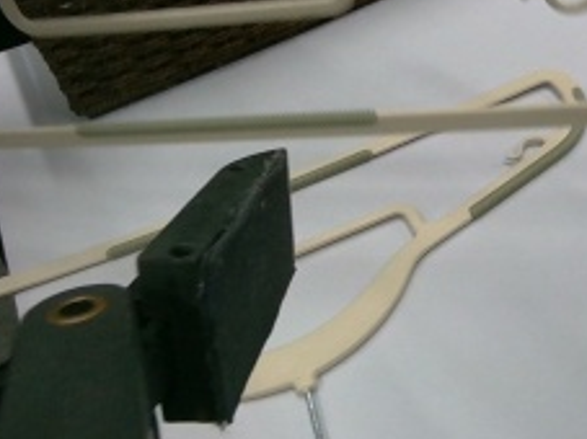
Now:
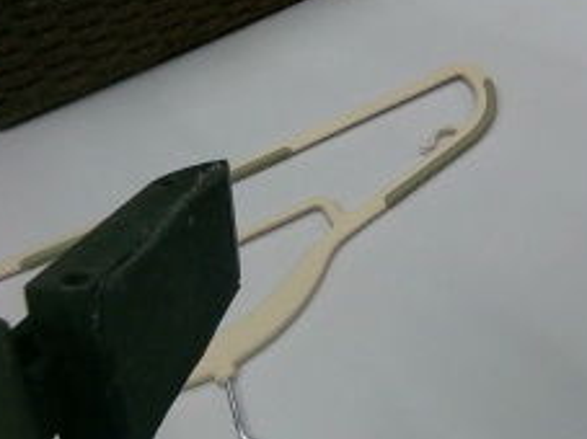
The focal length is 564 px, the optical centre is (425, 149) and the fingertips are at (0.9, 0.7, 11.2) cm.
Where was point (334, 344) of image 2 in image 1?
[418, 362]
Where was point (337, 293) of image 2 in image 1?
[420, 306]
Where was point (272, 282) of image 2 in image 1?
[355, 290]
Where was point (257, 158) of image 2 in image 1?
[337, 160]
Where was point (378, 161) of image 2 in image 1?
[462, 169]
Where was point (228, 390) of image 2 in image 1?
[308, 401]
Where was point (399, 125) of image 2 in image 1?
[484, 132]
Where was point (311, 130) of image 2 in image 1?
[393, 133]
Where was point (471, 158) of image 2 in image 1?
[560, 171]
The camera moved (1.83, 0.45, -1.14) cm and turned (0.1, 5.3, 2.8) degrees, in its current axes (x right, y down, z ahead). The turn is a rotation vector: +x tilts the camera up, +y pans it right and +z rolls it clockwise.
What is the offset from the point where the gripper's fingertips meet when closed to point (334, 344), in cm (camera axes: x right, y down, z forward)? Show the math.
Match in image 1: (418, 362)
Lens distortion: small
Corrected for the turn = (418, 362) rotated by (-0.1, -5.3, -2.8) degrees = (376, 365)
Parallax in x = 376 − 334 = 42 px
Pixels from centre = 376 − 425 = -49 px
Depth = (focal length × move right − pixels from centre × move ahead) / parallax = (564 × 1.83 − (-49) × (-1.14)) / 42 = (1032.12 − 55.86) / 42 = 976.26 / 42 = 23.2 cm
Right of the camera = (x − centre x) × depth / focal length = (334 − 425) × 23.2 / 564 = -3.7 cm
Down from the camera = (y − centre y) × depth / focal length = (344 − 149) × 23.2 / 564 = 8.0 cm
From the fingertips = (right, down, depth) − fingertips = (-3.7, 8.0, 23.2) − (0.9, 0.7, 11.2) = (-4.6, 7.3, 12.0) cm
Between the fingers? no
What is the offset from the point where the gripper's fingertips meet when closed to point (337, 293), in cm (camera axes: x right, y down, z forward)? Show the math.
Match in image 1: (420, 306)
Lens distortion: small
Corrected for the turn = (420, 306) rotated by (-0.1, -5.3, -2.8) degrees = (375, 309)
Parallax in x = 375 − 337 = 38 px
Pixels from centre = 375 − 425 = -50 px
Depth = (focal length × move right − pixels from centre × move ahead) / parallax = (564 × 1.83 − (-50) × (-1.14)) / 38 = (1032.12 − 57) / 38 = 975.12 / 38 = 25.7 cm
Right of the camera = (x − centre x) × depth / focal length = (337 − 425) × 25.7 / 564 = -4.0 cm
Down from the camera = (y − centre y) × depth / focal length = (293 − 149) × 25.7 / 564 = 6.6 cm
From the fingertips = (right, down, depth) − fingertips = (-4.0, 6.6, 25.7) − (0.9, 0.7, 11.2) = (-4.9, 5.9, 14.5) cm
Between the fingers? no
